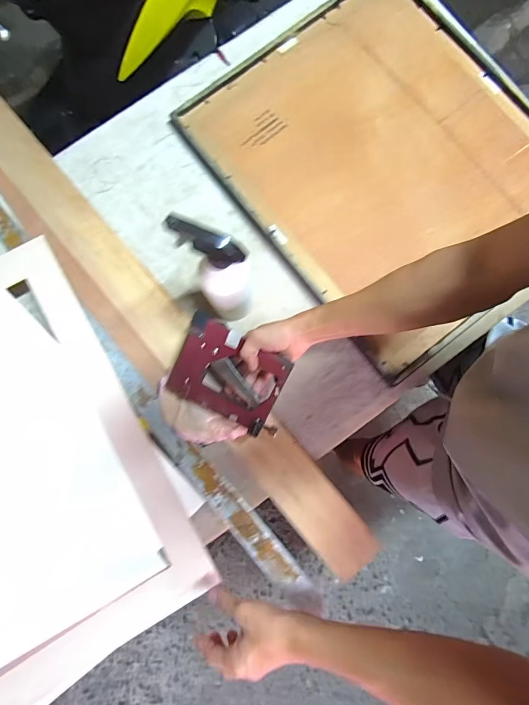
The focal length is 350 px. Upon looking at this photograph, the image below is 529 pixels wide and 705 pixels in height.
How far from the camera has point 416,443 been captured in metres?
0.628

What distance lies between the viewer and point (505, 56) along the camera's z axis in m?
1.441

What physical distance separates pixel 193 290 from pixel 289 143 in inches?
12.31

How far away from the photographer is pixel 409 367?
0.566 m

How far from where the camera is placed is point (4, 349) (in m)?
0.551

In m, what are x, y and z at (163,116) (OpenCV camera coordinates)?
(-0.188, -0.440, 0.631)

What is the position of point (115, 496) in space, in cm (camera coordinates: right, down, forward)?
(-22.2, 21.3, 53.5)

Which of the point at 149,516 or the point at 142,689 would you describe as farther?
the point at 142,689

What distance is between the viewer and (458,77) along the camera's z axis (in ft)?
1.982

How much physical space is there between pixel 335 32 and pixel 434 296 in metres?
0.590

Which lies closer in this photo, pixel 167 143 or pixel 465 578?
pixel 167 143

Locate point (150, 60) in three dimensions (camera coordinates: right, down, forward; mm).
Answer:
(-313, -802, 925)

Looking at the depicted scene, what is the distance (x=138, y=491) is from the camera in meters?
0.538

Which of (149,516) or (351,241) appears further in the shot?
(351,241)

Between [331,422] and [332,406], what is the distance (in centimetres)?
2.5

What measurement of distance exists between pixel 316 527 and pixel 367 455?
0.789 feet

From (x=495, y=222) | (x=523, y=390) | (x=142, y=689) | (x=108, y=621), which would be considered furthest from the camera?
(x=142, y=689)

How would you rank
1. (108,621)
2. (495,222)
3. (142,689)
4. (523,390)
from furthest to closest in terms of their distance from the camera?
(142,689) > (495,222) > (108,621) > (523,390)

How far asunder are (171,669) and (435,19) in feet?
6.223

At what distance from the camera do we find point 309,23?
0.625 meters

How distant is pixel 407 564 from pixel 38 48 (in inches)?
84.79

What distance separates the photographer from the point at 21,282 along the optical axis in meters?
0.547

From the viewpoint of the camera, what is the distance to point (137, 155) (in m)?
0.629
